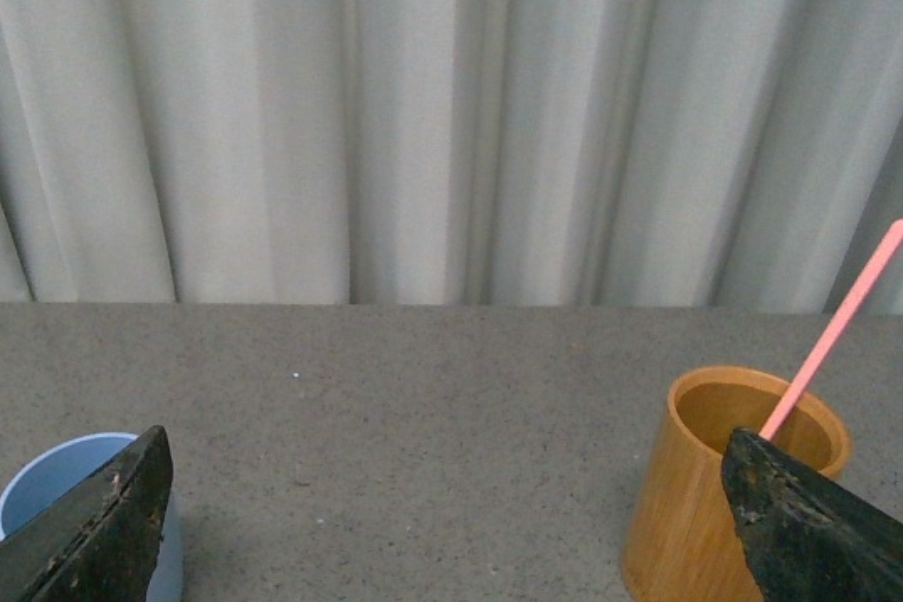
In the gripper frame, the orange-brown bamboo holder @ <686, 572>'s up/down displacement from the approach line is 23 centimetres down.
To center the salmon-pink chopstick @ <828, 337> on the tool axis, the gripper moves 22 centimetres to the right and 12 centimetres down.
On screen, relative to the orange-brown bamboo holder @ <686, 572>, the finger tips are higher.
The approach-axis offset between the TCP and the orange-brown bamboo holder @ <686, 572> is 15 centimetres.
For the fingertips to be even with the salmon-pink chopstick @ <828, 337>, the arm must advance 20 centimetres.
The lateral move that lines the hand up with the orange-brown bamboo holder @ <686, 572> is 15 centimetres to the right.
